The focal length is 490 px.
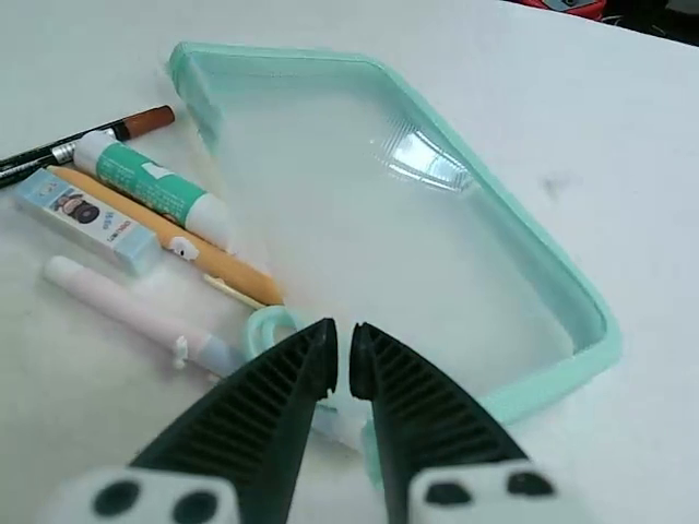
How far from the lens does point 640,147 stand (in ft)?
1.039

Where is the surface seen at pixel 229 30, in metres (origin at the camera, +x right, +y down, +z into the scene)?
(-0.081, -0.144, 0.306)

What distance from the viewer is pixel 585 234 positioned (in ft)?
0.875

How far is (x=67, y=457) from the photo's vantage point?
16.5 cm

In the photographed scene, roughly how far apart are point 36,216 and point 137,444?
0.350ft

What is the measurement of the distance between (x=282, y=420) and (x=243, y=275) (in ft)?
0.390

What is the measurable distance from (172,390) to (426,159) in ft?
0.576

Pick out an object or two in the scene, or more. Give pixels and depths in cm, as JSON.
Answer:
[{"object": "pouch", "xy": [360, 209], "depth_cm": 24.7}, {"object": "pink pen", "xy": [121, 300], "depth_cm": 19.0}]

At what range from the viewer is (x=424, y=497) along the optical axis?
72 mm

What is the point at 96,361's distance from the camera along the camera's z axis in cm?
18.4

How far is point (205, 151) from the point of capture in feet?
0.820

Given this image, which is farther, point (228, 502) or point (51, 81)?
point (51, 81)

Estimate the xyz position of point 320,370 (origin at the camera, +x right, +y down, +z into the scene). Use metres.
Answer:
(-0.010, 0.027, 0.123)

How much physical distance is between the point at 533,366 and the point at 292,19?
261 millimetres

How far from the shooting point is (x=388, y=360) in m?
0.115

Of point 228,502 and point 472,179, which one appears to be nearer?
point 228,502

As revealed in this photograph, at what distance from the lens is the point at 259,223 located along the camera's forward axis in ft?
0.758
